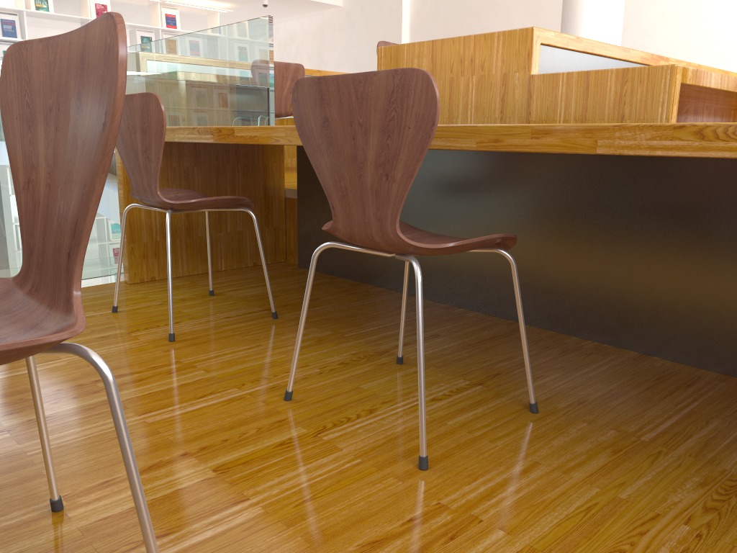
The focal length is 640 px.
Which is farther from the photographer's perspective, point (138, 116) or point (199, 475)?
point (138, 116)

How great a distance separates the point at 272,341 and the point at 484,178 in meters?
0.87

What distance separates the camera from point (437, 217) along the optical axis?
7.41 feet

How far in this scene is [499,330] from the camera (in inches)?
78.1

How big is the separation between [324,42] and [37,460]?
28.7 feet

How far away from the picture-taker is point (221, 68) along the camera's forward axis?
3.22 meters

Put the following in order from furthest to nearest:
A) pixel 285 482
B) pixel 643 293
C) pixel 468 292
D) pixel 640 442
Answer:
pixel 468 292 > pixel 643 293 > pixel 640 442 > pixel 285 482

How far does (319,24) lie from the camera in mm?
9313

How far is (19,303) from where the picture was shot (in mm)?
761

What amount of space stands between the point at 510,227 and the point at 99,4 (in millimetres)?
7570

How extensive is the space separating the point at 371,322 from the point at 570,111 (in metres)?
0.95

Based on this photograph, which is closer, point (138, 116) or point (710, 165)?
point (710, 165)

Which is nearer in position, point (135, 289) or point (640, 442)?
point (640, 442)

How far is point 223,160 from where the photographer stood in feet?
8.90

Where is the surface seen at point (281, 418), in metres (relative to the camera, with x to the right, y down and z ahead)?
(-0.18, 0.30, 1.34)

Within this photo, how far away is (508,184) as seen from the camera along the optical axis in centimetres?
203

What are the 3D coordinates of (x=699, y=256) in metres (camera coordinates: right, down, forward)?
(0.85, -0.05, 1.64)

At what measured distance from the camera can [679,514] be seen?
1.02 metres

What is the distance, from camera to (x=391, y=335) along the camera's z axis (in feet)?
6.30

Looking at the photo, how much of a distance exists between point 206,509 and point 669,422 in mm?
956

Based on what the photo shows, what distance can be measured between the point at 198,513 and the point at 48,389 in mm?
681

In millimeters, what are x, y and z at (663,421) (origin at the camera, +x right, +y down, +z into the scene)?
(626, 307, 1352)

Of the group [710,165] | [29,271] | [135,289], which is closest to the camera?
[29,271]
